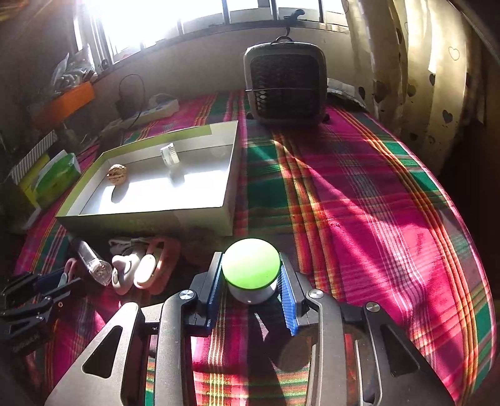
Input: To reach the round green lid, does the plaid cloth @ <339, 195> need to go left or right, judging by the image?
Output: Left
Input: Hey, can you tell me if the round green lid is narrower than 2cm?
Output: No
Input: Measured from the round green lid, is the plaid cloth @ <339, 195> up or down in the camera frame?
Output: Up
